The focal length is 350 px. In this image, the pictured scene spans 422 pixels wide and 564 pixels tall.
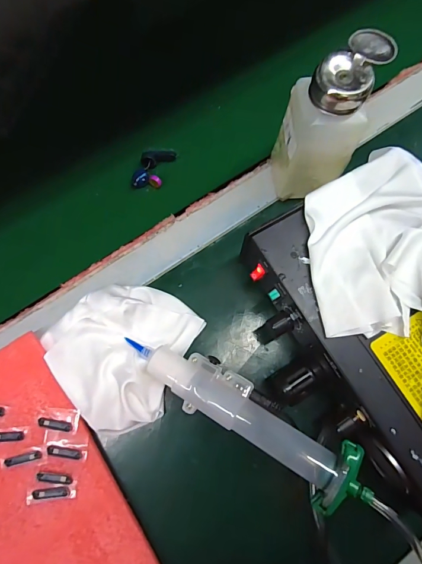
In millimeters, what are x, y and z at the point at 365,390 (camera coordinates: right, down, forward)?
(109, 76, 248)

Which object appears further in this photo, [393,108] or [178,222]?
[393,108]

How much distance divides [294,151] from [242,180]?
0.077m

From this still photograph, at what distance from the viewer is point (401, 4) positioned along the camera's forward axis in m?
0.515

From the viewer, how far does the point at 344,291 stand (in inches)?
10.10

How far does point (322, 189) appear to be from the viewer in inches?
11.04

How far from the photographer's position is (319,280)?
26.0 cm

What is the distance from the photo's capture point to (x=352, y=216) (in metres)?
0.270

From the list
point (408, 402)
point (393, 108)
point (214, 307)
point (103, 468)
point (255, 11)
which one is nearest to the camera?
point (408, 402)

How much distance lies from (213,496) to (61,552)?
0.506 feet

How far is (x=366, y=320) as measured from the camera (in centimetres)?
25.2

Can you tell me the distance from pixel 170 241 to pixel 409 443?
0.248 metres

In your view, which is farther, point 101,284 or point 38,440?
point 101,284

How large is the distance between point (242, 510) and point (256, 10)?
3.096 ft

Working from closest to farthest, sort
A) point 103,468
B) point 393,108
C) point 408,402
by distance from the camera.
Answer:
point 408,402
point 103,468
point 393,108

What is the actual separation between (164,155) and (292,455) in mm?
288

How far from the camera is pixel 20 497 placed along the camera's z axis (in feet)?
0.885

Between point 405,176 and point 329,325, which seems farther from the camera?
point 405,176

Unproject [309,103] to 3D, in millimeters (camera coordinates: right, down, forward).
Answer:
(72, -130, 256)

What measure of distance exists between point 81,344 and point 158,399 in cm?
7.9

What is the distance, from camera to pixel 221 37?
811 millimetres

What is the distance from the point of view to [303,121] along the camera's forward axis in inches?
10.46

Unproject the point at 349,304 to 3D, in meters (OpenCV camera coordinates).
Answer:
(0.100, 0.016, 0.255)
